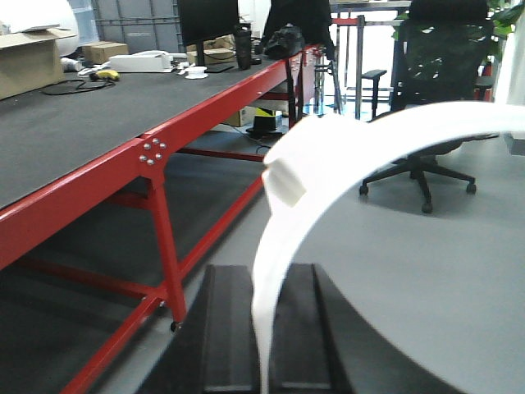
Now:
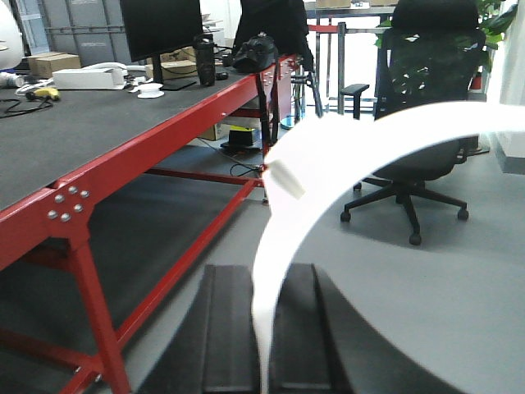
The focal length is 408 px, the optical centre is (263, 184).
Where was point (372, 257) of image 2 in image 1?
[388, 222]
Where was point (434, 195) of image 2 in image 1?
[445, 171]
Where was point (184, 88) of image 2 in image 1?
[224, 71]
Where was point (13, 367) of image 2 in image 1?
[83, 303]
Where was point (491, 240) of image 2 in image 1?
[496, 209]
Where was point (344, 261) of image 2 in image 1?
[363, 226]
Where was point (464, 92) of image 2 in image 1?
[476, 79]
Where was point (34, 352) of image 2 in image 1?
[105, 286]
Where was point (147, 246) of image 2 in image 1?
[187, 213]
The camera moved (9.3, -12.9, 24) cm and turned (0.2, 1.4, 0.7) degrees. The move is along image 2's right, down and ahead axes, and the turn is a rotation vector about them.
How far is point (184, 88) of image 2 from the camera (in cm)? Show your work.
In image 1: (224, 71)
Lens distortion: small
Without the rotation = (224, 71) rotated by (-0.2, -1.4, -0.7) degrees = (213, 73)
Shift in x = 213 - 184 = 29 px
Pixels from centre = 213 - 263 = -50 px
Depth = (focal length * move right - pixels from centre * move ahead) / shift = (408 * 9.3 - (-50) * 24) / 29 = (3794.4 - (-1200)) / 29 = 4994.4 / 29 = 172.2 cm
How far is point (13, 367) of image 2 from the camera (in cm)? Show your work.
In image 1: (83, 303)
Lens distortion: small
Without the rotation = (83, 303) rotated by (-0.2, -1.4, -0.7) degrees = (72, 308)
Shift in x = 72 - 13 = 59 px
Pixels from centre = 72 - 263 = -191 px
Depth = (focal length * move right - pixels from centre * move ahead) / shift = (408 * 9.3 - (-191) * 24) / 59 = (3794.4 - (-4584)) / 59 = 8378.4 / 59 = 142.0 cm
